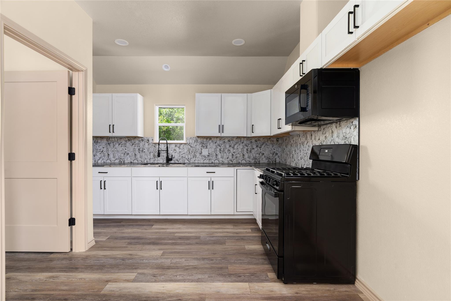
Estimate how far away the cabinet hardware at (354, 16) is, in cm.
131.1
